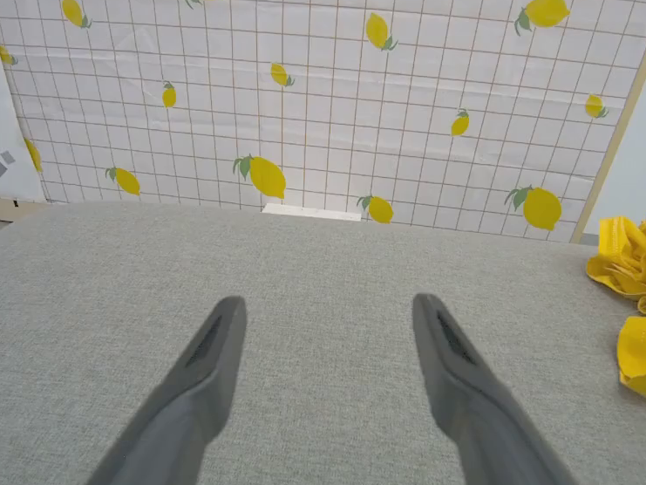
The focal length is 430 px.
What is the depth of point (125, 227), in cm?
39.2
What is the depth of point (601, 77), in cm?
72.9
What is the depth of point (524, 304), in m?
0.304
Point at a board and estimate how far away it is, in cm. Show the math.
Position in the image: (325, 94)
Edge pixels: (17, 110), (632, 110)
Apparent span = 632 − 17 = 615 px
Real span ≈ 123.9 cm
Distance = focal length × real span ÷ apparent span = 430 × 123.9 ÷ 615 = 86.6 cm
